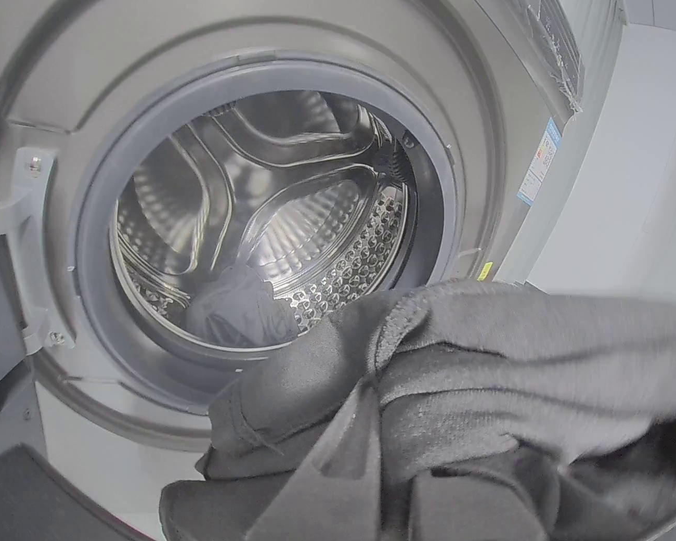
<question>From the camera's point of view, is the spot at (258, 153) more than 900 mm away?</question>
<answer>No</answer>
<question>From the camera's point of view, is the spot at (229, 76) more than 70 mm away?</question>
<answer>Yes</answer>
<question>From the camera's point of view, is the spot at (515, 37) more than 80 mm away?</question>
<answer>Yes</answer>
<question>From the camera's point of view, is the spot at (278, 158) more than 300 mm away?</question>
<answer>Yes</answer>
